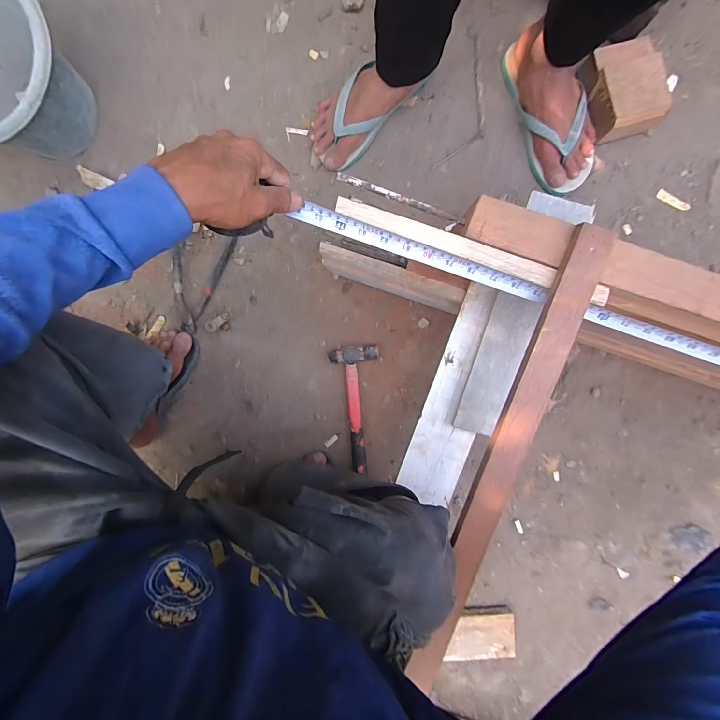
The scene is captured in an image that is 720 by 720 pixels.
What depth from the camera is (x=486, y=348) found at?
50.8 centimetres

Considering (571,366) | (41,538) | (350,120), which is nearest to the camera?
(41,538)

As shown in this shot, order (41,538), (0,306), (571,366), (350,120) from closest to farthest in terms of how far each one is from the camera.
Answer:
(0,306) < (41,538) < (350,120) < (571,366)

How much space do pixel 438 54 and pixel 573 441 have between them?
69.9 centimetres

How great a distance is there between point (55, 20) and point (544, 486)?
1254 millimetres

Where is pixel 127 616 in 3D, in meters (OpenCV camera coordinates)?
(-0.129, 0.143, 0.196)

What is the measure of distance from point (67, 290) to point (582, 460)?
793 mm

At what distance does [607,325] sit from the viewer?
0.39 metres

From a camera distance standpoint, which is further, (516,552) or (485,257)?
(516,552)

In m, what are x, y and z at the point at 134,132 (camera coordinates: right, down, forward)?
(-0.428, -0.432, 0.667)

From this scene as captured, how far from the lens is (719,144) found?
58.6cm

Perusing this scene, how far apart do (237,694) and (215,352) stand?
0.59m

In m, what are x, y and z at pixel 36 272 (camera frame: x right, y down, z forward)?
(-0.216, -0.059, 0.235)

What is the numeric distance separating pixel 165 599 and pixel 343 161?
65.8 centimetres

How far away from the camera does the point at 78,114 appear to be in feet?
2.03

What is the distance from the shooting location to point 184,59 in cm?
64.5

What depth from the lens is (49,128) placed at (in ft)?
1.90

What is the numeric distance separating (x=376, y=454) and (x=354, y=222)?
0.46m

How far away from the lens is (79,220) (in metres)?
0.24

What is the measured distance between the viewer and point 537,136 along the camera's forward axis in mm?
602

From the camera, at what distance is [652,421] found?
649 millimetres

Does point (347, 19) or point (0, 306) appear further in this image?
point (347, 19)

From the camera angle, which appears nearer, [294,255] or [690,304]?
[690,304]
